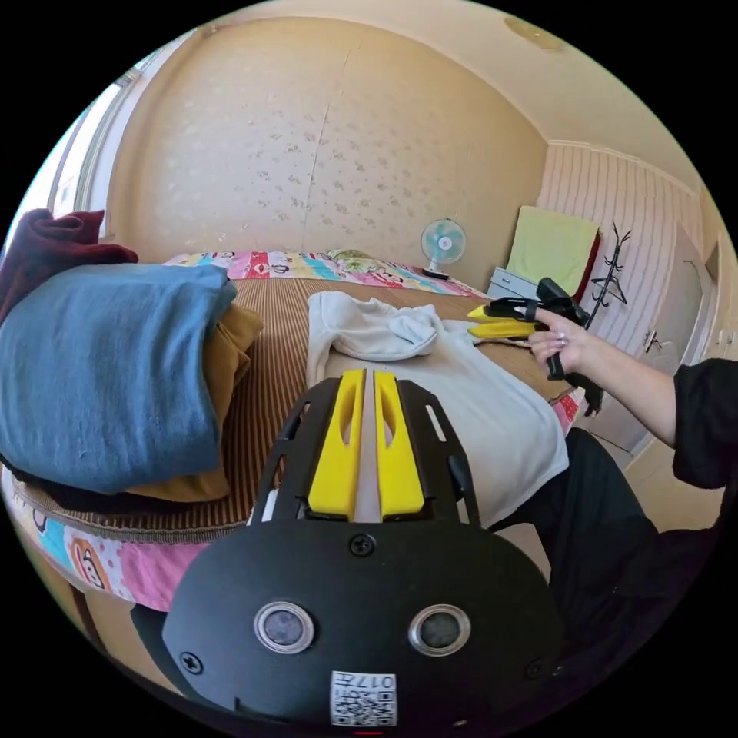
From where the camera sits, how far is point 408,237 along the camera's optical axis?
1997mm

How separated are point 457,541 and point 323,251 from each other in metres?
2.143

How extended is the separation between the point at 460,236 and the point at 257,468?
95.14 inches

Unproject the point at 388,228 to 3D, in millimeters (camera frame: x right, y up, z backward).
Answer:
(168, 1474, -1862)

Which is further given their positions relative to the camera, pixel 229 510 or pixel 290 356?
pixel 290 356

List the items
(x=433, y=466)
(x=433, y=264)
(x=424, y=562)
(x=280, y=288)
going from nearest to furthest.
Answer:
1. (x=424, y=562)
2. (x=433, y=466)
3. (x=280, y=288)
4. (x=433, y=264)

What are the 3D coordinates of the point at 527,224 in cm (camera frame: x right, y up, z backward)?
(225.6, 219.9, -217.0)

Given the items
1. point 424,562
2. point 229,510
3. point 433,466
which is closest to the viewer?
point 424,562

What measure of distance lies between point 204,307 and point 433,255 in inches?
91.27

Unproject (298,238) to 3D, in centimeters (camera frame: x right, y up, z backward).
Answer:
(-63.9, 120.8, -160.9)

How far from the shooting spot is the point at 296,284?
88.9 centimetres

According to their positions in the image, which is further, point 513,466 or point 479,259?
point 479,259

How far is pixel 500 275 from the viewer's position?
105.88 inches

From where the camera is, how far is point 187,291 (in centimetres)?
15.3

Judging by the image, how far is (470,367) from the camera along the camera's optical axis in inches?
21.43

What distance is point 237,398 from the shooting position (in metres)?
0.318

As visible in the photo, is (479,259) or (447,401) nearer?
(447,401)

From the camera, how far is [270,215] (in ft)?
4.561

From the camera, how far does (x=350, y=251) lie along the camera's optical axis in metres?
1.671

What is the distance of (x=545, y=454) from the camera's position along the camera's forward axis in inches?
14.54

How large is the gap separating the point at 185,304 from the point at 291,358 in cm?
28.9

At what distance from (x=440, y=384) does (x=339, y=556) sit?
1.444 feet

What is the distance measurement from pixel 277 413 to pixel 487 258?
131.43 inches
